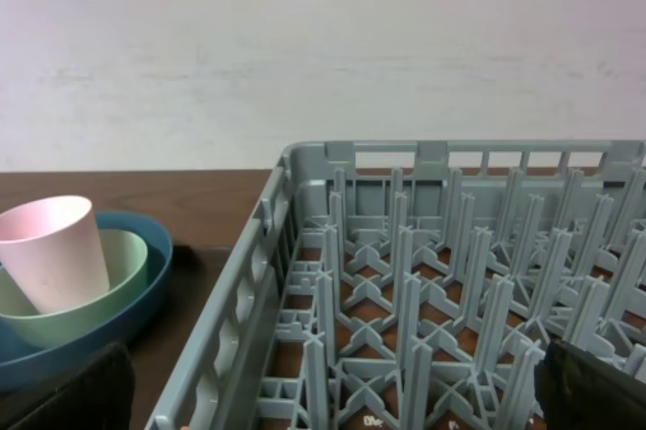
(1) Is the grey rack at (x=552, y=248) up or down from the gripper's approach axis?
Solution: down
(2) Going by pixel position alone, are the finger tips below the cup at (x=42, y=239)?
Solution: yes
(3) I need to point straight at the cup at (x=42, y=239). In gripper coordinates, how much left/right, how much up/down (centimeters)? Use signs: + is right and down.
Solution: -20.5, 5.8
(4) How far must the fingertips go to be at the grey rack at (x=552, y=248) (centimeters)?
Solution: 24.7
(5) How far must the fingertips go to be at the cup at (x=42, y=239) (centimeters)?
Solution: 28.4
